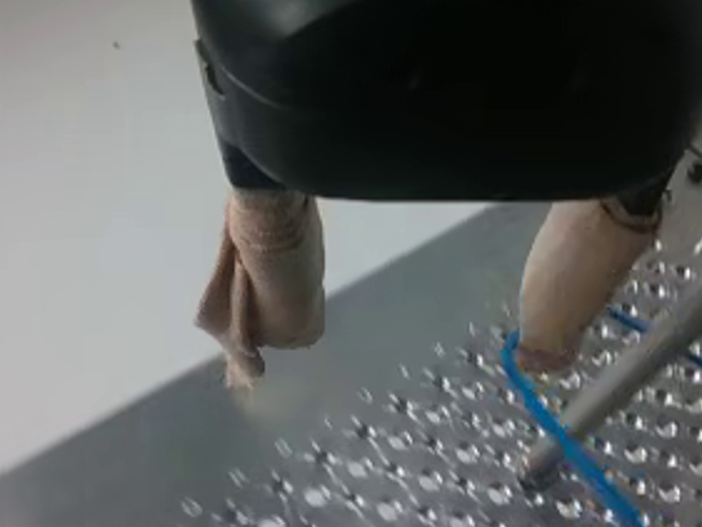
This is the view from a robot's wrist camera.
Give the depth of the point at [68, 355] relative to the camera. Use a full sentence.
Seen from the camera, the point at [68, 355] lies at a depth of 101.0 cm.
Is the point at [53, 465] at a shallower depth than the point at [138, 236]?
Yes.
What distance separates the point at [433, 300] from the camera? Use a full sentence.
Relative to the camera, the point at [433, 300] sits at a depth of 34.7 cm.
